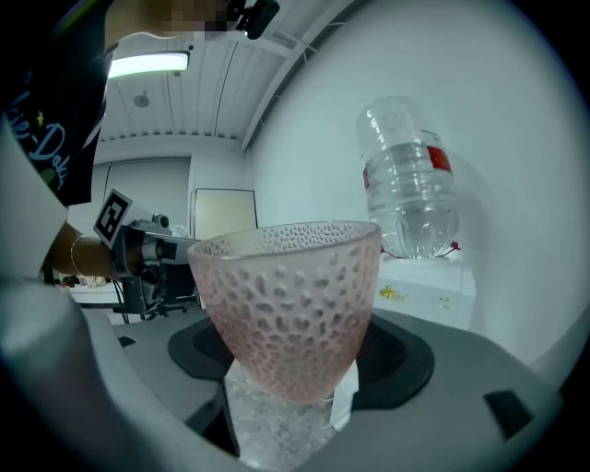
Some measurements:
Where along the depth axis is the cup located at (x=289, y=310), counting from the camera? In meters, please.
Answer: 0.044 m
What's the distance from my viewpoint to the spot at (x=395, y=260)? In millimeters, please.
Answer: 295 mm
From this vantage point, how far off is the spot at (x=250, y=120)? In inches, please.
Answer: 81.9 in
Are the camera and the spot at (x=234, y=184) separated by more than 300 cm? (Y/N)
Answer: N
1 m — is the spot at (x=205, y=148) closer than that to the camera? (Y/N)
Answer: N
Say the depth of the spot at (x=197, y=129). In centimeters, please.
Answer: 200.7 cm
